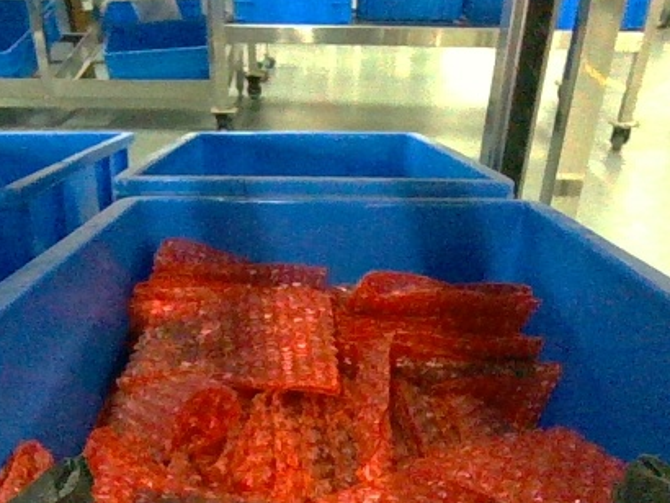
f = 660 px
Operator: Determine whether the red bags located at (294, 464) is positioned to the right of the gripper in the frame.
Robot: no
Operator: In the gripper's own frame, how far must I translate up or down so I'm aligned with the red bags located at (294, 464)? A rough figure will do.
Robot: down by 0.16 metres
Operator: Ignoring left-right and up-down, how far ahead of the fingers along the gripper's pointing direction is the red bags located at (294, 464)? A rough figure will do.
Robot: 0.18 metres
